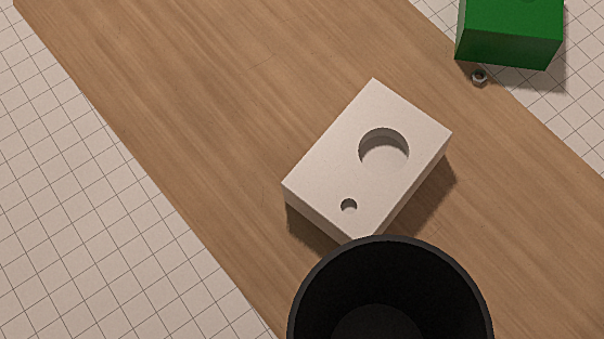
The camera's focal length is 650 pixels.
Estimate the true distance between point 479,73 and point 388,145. 92 mm
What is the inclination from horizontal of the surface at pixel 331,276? 83°
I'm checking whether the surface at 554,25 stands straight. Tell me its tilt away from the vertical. 90°
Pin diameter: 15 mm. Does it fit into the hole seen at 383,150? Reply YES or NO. YES
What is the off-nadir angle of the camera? 20°
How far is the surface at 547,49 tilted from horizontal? 90°
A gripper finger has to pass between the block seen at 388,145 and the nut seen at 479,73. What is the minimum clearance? 54 mm
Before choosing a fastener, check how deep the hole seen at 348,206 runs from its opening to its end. 6 mm
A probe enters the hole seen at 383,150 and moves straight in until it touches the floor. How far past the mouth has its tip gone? 13 mm
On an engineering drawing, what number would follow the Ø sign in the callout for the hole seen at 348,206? 10 mm
